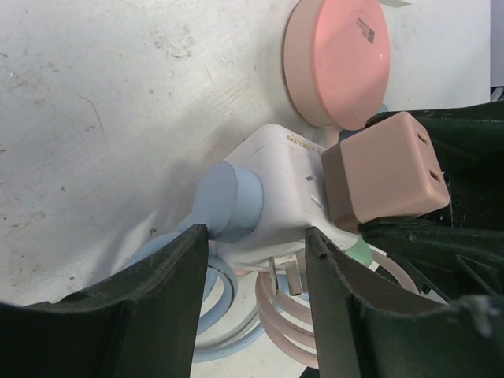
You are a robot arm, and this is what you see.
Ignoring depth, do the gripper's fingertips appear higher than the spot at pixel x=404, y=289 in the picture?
Yes.
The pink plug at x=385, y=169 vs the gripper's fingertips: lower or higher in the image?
The pink plug at x=385, y=169 is higher in the image.
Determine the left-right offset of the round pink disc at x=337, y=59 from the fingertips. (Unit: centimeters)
Roughly 5.1 cm to the right.
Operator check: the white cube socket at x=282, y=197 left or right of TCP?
Going by the photo, right.
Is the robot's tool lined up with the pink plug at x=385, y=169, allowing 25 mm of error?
no
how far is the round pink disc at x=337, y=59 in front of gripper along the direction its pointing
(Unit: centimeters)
13.5 cm.
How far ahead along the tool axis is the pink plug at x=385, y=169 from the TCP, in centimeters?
Looks like 1.4 cm.
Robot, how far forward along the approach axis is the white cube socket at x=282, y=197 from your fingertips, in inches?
About 0.3 in along the axis.
